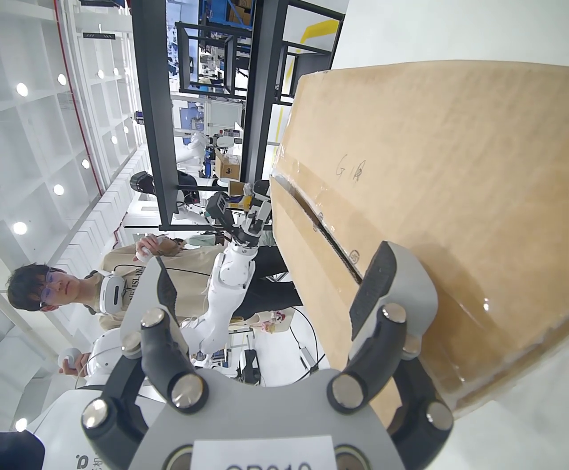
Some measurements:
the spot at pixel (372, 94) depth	5.4 inches
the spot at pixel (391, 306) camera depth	2.9 inches
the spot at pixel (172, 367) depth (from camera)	2.5 inches
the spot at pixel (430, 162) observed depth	4.0 inches
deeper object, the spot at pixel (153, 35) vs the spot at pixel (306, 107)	The spot at pixel (153, 35)
